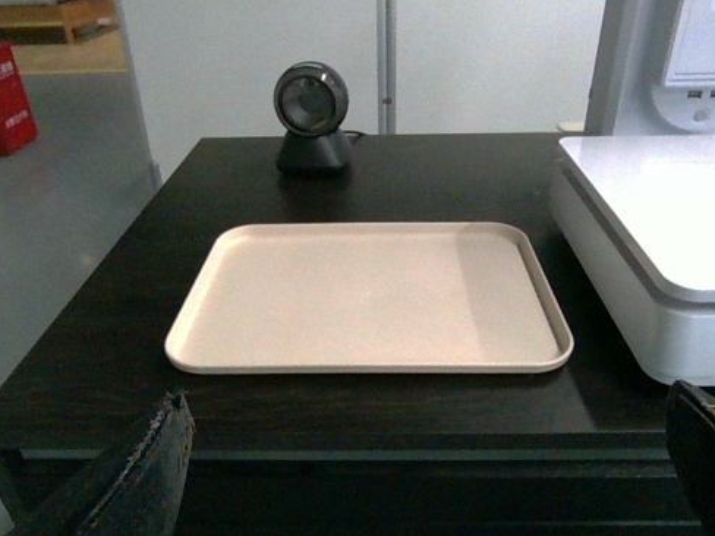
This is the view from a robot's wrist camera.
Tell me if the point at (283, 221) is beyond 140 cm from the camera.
no
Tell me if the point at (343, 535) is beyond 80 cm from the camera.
no
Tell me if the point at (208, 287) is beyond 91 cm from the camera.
no
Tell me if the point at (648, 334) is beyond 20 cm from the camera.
yes
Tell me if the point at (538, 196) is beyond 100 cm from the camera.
no
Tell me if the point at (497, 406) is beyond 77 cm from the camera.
no
